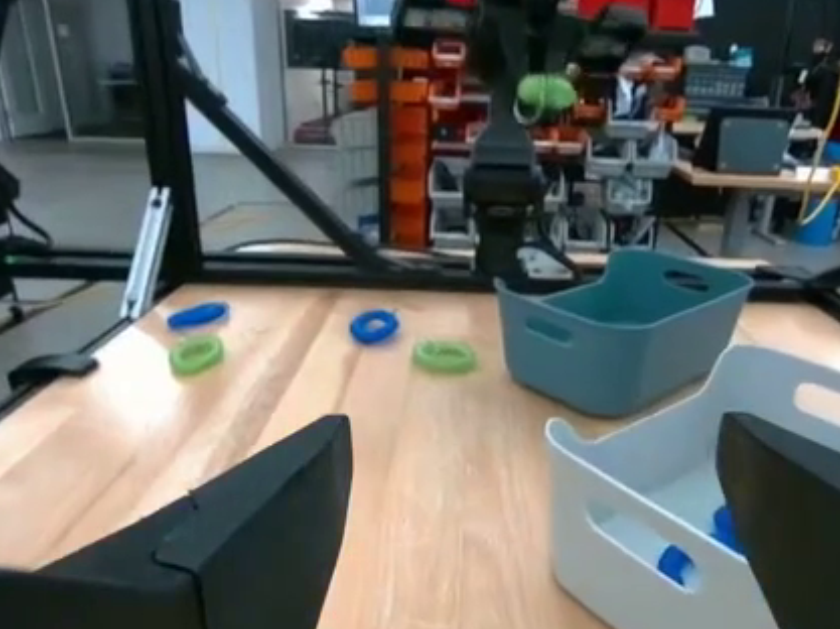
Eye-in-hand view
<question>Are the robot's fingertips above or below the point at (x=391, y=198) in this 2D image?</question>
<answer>In the 2D image, the robot's fingertips are below the point at (x=391, y=198).</answer>
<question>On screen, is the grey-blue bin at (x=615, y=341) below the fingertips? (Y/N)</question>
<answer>N.</answer>
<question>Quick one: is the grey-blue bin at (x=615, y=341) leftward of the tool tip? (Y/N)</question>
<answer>N</answer>
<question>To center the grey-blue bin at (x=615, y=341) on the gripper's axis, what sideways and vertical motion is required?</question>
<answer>Move 9.0 centimeters to the right and 10.9 centimeters down.</answer>
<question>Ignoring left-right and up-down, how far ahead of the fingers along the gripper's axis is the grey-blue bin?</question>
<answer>That'd be 31.5 centimeters.</answer>
